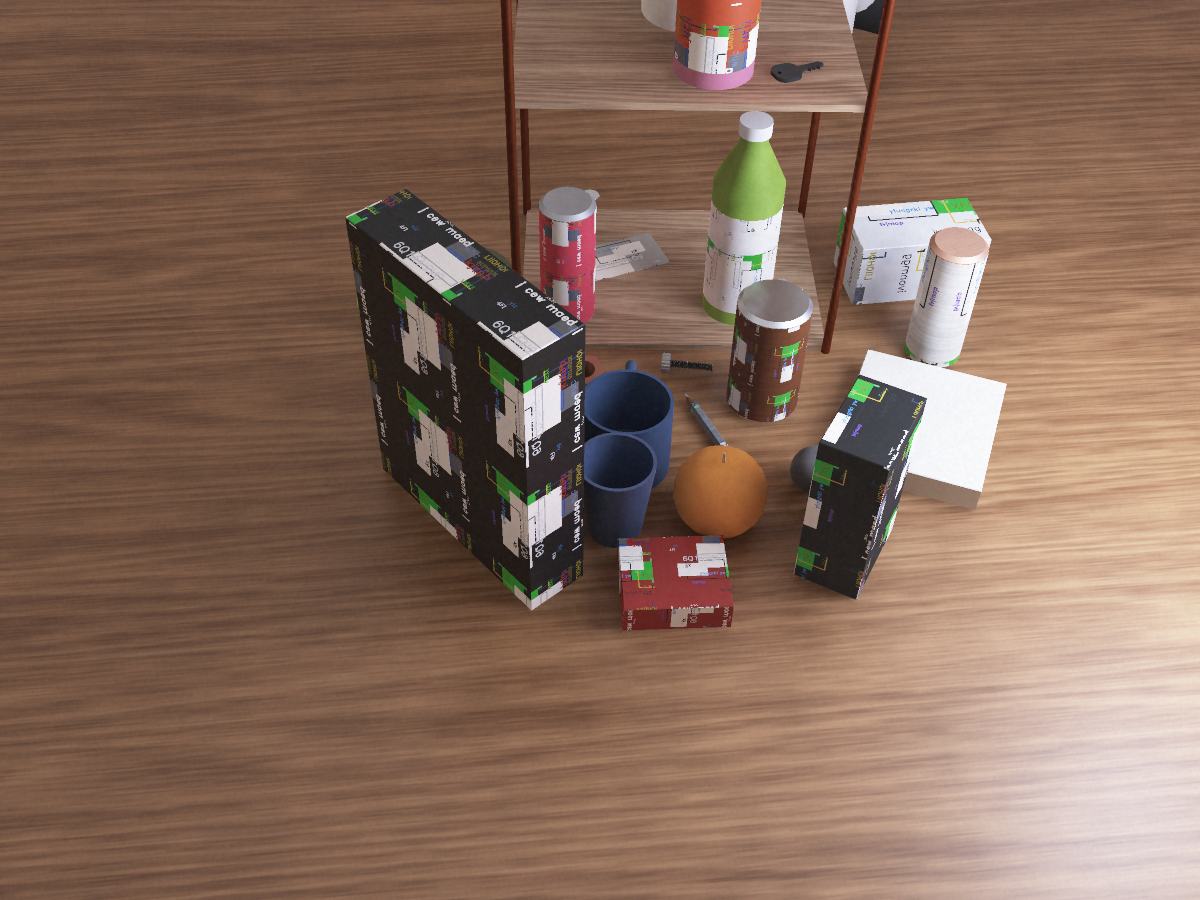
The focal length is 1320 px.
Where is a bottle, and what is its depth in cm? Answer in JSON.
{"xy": [743, 218], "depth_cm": 121.2}
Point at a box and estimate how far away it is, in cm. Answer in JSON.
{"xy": [474, 393], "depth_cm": 95.2}
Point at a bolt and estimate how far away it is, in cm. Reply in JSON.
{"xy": [681, 364], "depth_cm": 125.6}
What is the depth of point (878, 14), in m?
1.597
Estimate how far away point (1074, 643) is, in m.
1.054
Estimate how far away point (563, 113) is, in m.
1.576
